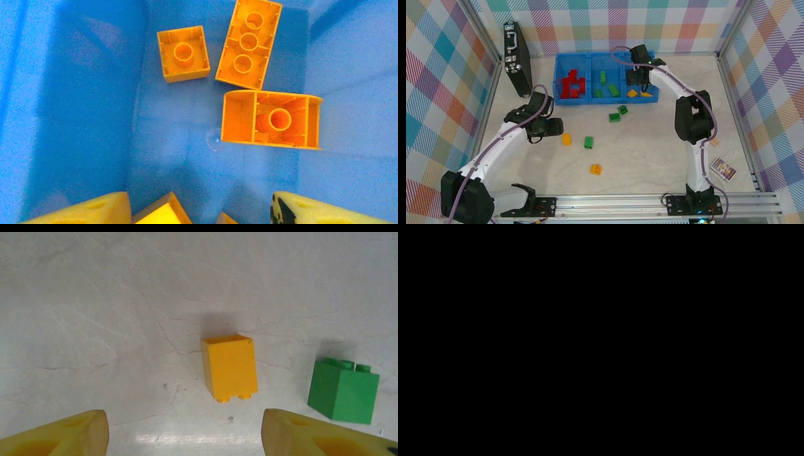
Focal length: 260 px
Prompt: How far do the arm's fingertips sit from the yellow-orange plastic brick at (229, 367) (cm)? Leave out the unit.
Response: 9.0

